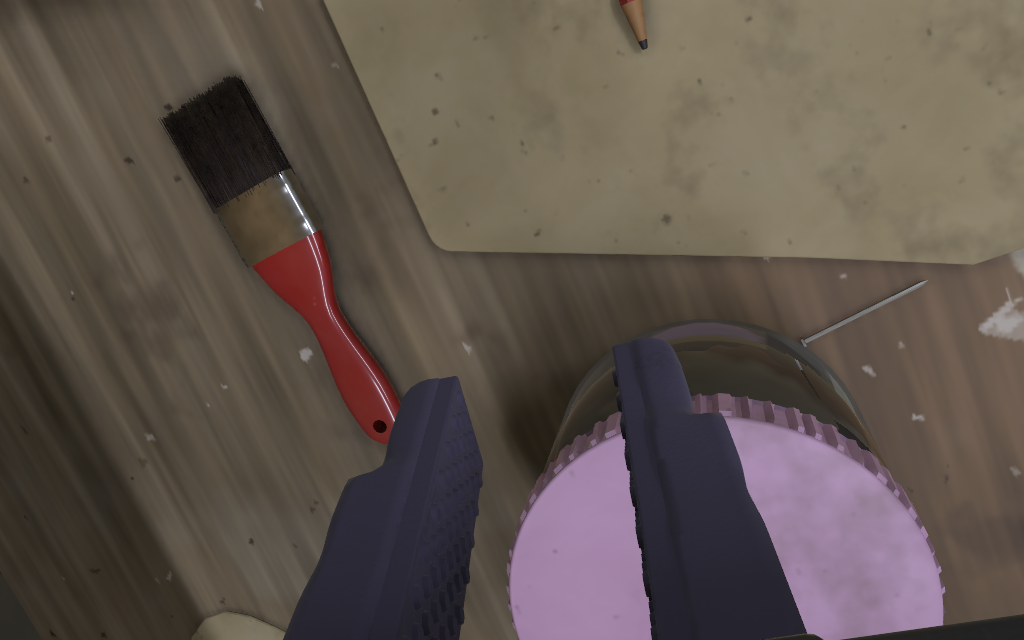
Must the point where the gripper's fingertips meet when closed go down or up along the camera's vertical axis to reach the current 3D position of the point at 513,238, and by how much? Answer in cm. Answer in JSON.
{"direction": "up", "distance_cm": 4.7}

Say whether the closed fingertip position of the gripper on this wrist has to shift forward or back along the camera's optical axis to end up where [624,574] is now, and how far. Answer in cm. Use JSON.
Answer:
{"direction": "forward", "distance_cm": 8.7}

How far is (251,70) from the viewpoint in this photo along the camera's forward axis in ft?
1.063

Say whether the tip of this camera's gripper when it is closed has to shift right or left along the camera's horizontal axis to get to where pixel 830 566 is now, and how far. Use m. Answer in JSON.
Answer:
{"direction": "right", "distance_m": 0.081}

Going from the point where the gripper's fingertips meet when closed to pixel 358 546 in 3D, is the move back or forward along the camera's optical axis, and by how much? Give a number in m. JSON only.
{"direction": "back", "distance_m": 0.045}

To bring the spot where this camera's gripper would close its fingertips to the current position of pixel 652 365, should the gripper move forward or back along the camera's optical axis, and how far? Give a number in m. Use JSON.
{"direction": "back", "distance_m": 0.018}

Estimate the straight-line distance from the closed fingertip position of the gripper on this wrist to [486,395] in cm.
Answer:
19.3

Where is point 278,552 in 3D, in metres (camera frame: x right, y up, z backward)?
(-0.111, -0.110, -0.389)

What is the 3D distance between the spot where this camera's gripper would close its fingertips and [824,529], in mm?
113

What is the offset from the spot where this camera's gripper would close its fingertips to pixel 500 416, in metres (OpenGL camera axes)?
(-0.011, -0.025, -0.193)

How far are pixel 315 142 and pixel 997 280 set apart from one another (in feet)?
0.848

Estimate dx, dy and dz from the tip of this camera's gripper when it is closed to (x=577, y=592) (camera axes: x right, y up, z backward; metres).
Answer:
(0.013, -0.065, -0.092)

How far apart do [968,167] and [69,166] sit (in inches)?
13.90

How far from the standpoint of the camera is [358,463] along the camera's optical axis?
366 mm

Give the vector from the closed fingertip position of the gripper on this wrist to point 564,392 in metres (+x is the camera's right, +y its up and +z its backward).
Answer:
(0.015, -0.014, -0.184)

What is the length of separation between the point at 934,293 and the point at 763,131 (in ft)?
0.281

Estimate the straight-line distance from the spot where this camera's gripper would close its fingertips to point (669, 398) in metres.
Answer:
0.033

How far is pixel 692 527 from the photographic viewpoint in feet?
0.309

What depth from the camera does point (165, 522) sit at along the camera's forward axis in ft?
1.306

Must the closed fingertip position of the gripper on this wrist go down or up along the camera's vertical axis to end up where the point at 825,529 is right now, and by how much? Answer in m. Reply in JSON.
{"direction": "down", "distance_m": 0.041}
